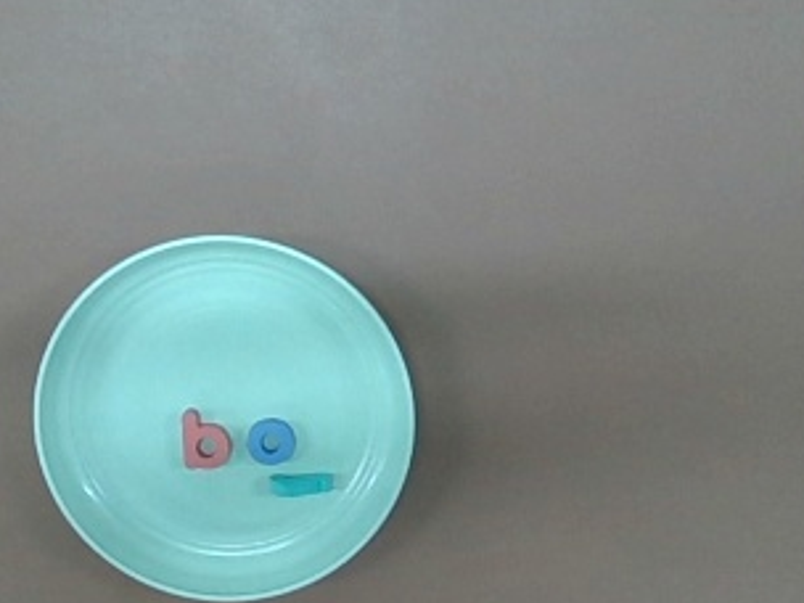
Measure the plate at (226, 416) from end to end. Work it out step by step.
Physical size ≈ 19.7 cm
Edges: (35, 417), (413, 417)
Apparent size = 413 - 35 = 378 px
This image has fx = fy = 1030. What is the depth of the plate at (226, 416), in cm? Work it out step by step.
Depth = focal length × physical size / apparent size = 1030 × 19.7 / 378 = 53.7 cm
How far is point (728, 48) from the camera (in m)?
0.518
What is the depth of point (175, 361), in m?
0.548
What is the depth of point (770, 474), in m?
0.563
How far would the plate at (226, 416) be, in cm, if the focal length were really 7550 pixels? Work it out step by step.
Depth = focal length × physical size / apparent size = 7550 × 19.7 / 378 = 393.5 cm
